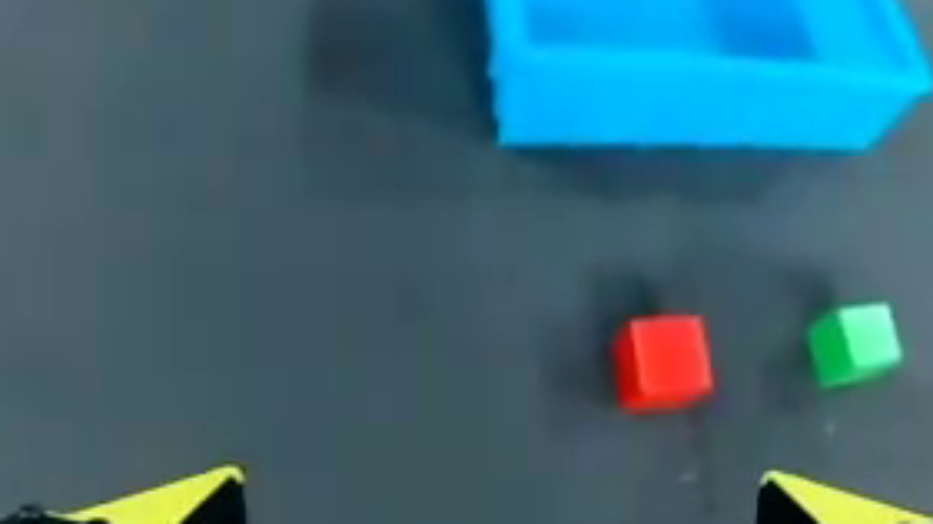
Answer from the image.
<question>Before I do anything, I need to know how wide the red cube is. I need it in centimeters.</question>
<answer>3.8 centimeters</answer>
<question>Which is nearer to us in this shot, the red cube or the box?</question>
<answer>The red cube</answer>
